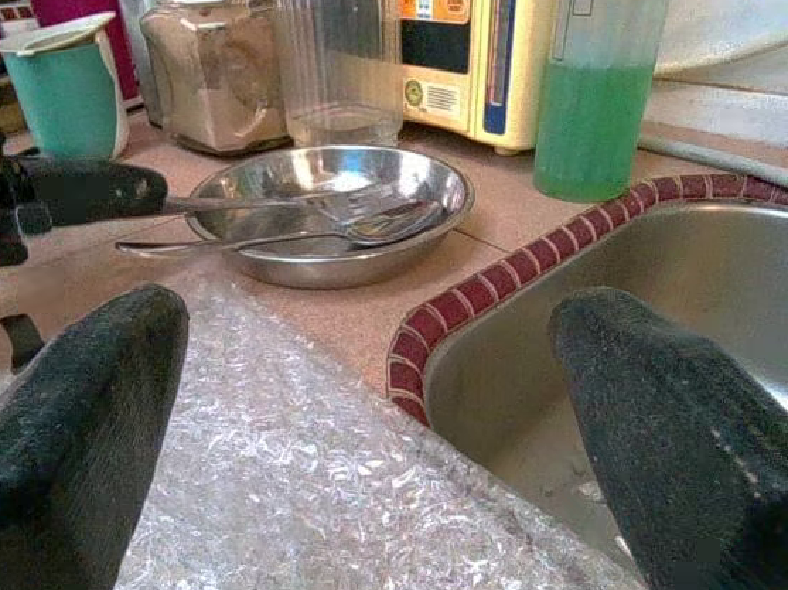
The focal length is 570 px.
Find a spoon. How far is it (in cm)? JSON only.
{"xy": [394, 225], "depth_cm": 33.7}
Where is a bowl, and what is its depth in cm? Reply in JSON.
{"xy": [317, 262], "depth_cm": 27.8}
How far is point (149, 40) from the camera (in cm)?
46.5
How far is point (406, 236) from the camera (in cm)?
31.8
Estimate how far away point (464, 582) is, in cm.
13.8
